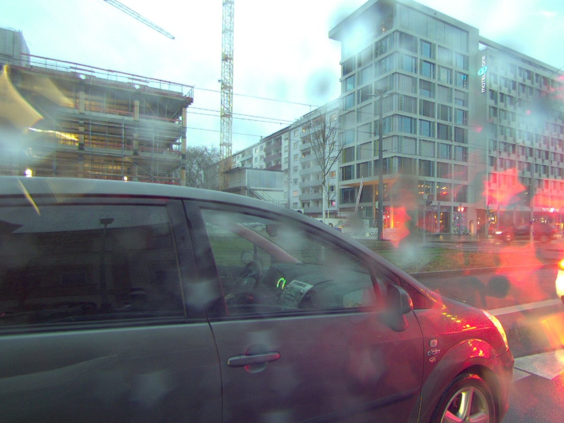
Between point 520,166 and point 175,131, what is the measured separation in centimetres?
6190

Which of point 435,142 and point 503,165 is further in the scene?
point 503,165

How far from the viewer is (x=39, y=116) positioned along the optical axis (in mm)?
40082

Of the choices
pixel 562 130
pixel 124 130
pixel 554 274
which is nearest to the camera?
pixel 554 274

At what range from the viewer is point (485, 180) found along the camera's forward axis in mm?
61663

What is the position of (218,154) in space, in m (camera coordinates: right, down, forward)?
(-11.53, -10.04, 67.13)

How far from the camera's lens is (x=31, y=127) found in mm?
45128

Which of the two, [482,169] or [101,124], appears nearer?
[101,124]

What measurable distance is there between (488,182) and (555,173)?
2334cm

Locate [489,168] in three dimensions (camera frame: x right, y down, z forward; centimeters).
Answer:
(3606, -719, 6210)

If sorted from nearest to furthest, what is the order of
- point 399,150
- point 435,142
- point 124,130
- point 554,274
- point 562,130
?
1. point 554,274
2. point 124,130
3. point 399,150
4. point 435,142
5. point 562,130

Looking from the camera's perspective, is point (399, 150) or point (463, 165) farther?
point (463, 165)

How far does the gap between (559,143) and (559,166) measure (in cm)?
459

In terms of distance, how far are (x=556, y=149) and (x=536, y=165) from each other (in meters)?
8.11

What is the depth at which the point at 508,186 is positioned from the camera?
6490 centimetres

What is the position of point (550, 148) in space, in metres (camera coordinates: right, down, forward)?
(54.42, -12.26, 71.95)

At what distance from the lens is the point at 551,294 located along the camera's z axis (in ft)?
18.0

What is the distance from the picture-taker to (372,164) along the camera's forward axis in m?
58.8

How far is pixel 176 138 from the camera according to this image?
4285 centimetres

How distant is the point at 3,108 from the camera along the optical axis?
3705cm

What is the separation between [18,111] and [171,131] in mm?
15146

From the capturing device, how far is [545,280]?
18.2 ft

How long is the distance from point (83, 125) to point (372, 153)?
134ft
